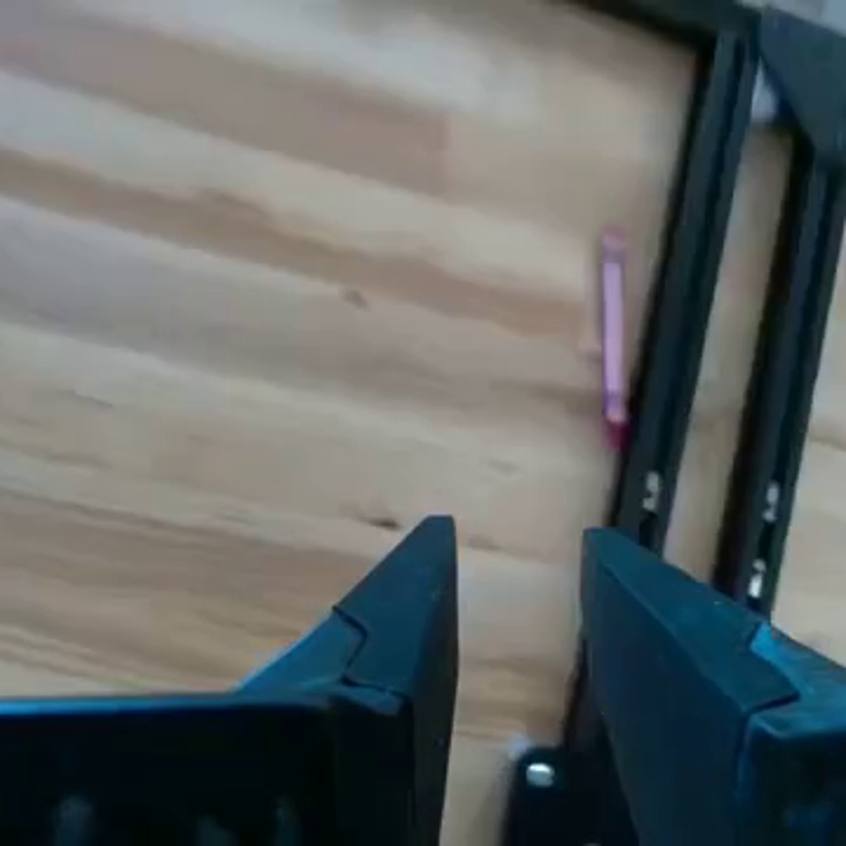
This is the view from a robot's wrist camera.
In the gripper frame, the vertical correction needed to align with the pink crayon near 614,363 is 3.3 cm down.
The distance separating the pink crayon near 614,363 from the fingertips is 22.2 cm.
